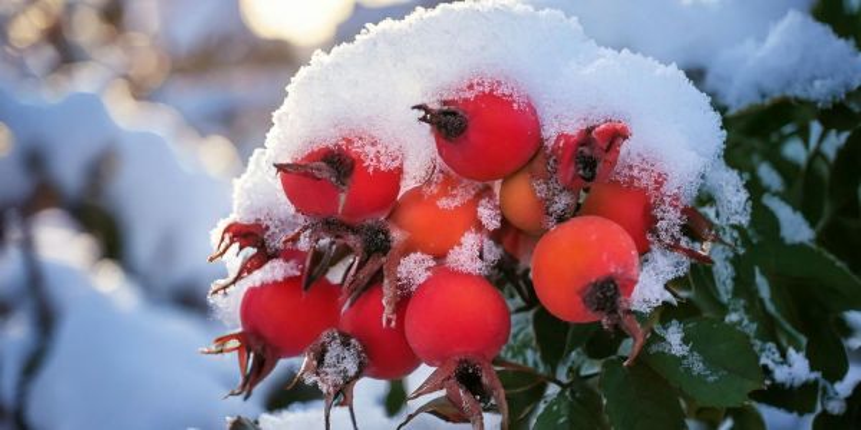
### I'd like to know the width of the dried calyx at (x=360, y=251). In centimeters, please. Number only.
1.1

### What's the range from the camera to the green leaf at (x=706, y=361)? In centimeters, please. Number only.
18.2

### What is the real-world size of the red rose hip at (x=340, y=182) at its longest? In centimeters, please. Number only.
1.6

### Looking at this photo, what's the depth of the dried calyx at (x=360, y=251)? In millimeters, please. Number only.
168

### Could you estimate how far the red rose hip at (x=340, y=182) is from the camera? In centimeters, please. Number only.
16.3

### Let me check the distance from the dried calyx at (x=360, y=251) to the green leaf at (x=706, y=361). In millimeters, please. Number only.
53

